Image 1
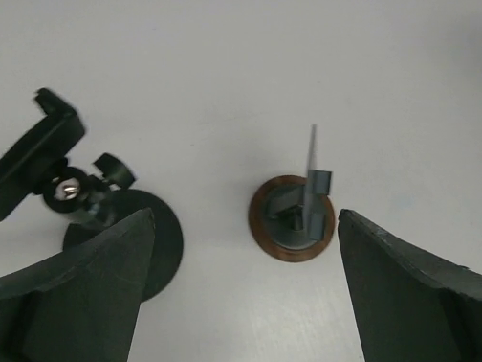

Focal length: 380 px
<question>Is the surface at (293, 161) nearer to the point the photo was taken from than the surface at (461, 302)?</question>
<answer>no</answer>
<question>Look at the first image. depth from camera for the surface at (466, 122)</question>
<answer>As far as I can tell, the surface at (466, 122) is 46.9 centimetres from the camera.</answer>
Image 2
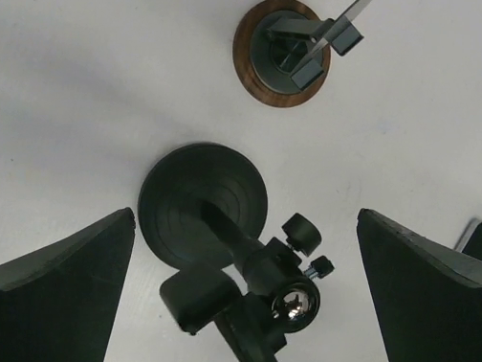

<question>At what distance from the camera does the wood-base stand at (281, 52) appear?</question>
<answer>From the lens, the wood-base stand at (281, 52) is about 31.2 centimetres away.</answer>
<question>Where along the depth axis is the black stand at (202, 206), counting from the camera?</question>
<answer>In this image, the depth of the black stand at (202, 206) is roughly 31.3 centimetres.</answer>
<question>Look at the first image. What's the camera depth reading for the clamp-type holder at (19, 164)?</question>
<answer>The clamp-type holder at (19, 164) is at a depth of 19.7 centimetres.</answer>
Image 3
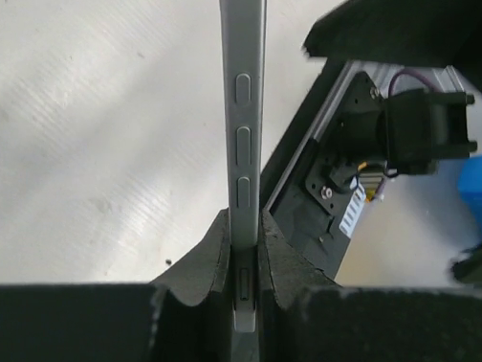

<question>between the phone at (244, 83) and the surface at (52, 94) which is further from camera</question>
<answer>As for the phone at (244, 83) and the surface at (52, 94), the farther away is the surface at (52, 94).</answer>
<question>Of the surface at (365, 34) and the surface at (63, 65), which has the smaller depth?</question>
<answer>Of the surface at (365, 34) and the surface at (63, 65), the shallower in depth is the surface at (365, 34).</answer>
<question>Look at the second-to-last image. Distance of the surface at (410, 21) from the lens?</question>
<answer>The camera is separated from the surface at (410, 21) by 37.1 centimetres.</answer>
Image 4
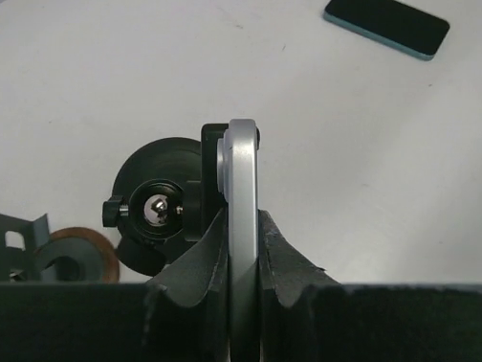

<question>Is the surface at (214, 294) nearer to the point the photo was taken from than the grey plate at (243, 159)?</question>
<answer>yes</answer>
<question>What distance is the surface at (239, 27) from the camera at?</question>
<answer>The surface at (239, 27) appears at a camera distance of 46.9 centimetres.</answer>
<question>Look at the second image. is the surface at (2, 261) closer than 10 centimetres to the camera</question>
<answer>no</answer>
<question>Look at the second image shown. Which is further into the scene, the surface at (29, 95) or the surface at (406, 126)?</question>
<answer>Comparing how far the surface at (29, 95) and the surface at (406, 126) are from the camera, the farther is the surface at (406, 126).</answer>
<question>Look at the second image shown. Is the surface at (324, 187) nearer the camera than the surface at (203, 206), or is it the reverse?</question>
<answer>Of the surface at (324, 187) and the surface at (203, 206), the one in front from the camera's view is the surface at (203, 206).</answer>
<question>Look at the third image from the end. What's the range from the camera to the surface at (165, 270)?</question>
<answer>In camera coordinates, the surface at (165, 270) has a depth of 32.8 centimetres.</answer>
